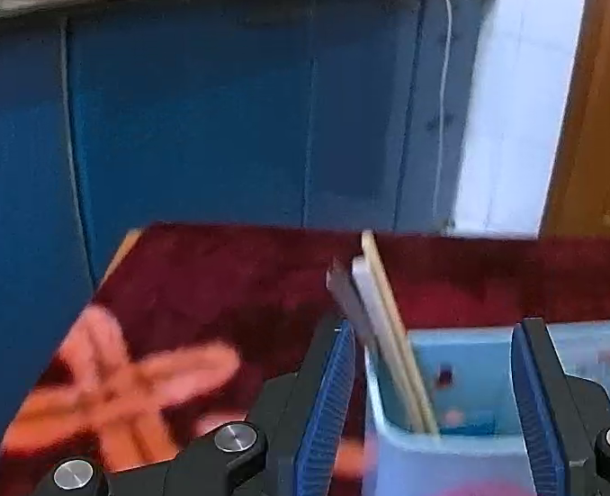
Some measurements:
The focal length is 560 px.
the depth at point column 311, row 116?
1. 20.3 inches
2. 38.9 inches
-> 2
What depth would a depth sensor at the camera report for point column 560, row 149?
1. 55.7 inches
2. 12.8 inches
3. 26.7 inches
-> 1
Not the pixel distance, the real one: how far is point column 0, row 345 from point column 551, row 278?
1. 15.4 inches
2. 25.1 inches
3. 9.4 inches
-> 2
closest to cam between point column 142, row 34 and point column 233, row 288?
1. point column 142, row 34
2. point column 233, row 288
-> 2
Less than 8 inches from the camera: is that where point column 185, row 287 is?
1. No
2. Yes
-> 1
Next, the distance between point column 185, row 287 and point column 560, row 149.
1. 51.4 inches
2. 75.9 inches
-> 1
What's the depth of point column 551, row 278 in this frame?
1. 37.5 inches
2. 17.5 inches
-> 2
